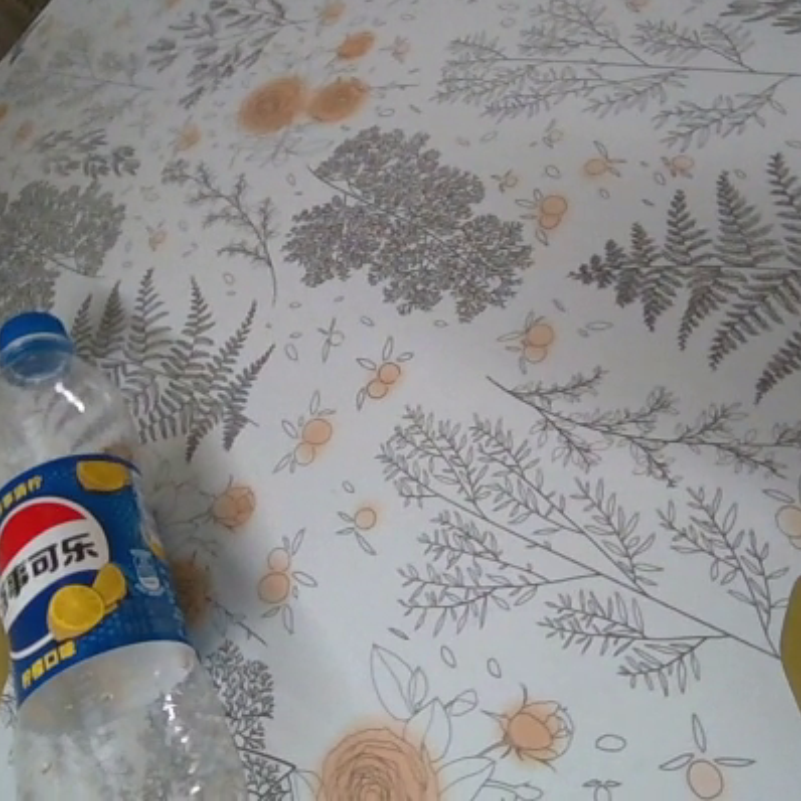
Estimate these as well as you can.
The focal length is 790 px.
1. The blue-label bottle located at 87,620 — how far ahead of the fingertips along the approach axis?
113 millimetres.
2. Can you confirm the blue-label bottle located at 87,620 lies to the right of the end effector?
No.
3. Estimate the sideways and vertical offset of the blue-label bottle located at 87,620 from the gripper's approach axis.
94 millimetres to the left, then 119 millimetres down.
